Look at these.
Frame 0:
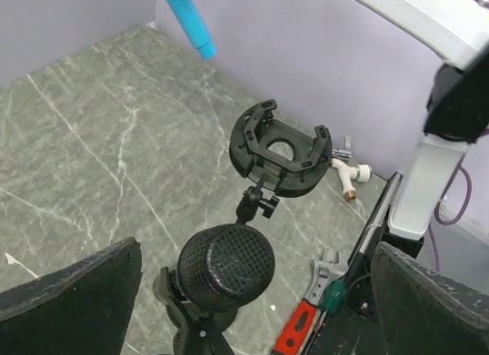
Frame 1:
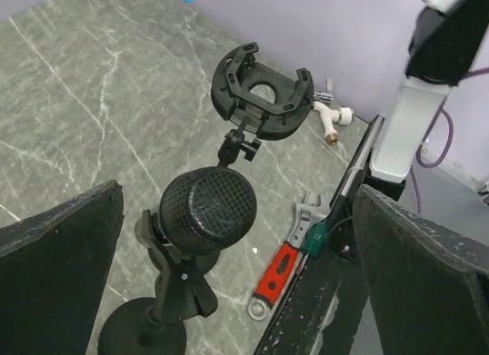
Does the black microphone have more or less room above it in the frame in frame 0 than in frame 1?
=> more
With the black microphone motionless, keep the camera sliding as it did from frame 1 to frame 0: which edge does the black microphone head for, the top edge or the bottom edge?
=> the bottom edge
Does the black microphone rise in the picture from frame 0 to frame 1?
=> yes
